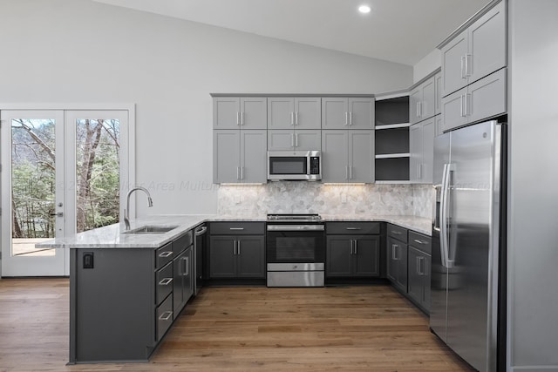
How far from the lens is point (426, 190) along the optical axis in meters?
4.94

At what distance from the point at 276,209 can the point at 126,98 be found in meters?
2.68

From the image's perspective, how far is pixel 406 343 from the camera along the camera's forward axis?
10.1ft

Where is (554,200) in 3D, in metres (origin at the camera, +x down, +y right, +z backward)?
(0.10, 1.79, -2.36)

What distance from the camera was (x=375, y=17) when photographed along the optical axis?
162 inches

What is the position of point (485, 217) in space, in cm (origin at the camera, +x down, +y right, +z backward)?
(21, 136, -241)

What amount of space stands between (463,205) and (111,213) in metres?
4.58

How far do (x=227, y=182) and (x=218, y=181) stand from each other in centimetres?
12

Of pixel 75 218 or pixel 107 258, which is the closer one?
pixel 107 258

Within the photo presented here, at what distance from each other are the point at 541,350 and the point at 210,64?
4.86 m

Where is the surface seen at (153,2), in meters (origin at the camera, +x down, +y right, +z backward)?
(-2.44, -1.66, -4.84)

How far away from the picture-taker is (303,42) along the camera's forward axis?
17.2 ft

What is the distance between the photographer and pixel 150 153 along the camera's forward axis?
5.25m

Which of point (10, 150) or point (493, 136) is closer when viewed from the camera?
point (493, 136)

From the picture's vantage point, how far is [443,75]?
3.21 m

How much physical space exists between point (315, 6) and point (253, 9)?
82 centimetres

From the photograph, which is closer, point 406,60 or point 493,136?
point 493,136

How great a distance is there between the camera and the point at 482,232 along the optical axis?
2.43m

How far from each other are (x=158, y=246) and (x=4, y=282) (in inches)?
147

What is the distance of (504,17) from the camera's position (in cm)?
237

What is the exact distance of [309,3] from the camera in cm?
410
